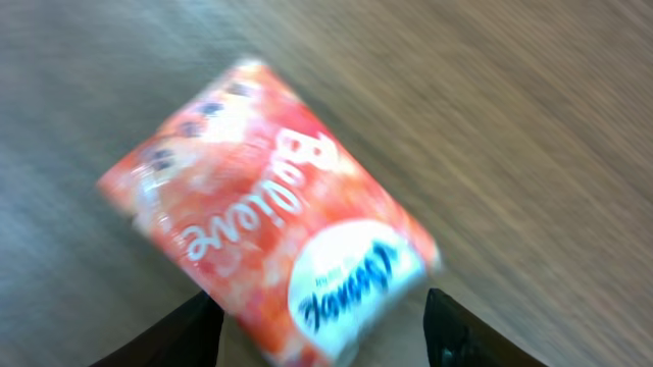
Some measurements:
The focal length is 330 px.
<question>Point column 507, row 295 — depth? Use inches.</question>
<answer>4.5</answer>
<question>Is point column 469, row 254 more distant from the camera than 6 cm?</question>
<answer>Yes</answer>
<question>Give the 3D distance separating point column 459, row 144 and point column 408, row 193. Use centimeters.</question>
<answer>2.6</answer>
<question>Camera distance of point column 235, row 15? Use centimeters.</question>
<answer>11.4</answer>
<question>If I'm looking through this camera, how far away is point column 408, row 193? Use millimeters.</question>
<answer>114</answer>
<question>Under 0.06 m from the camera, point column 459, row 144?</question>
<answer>No</answer>
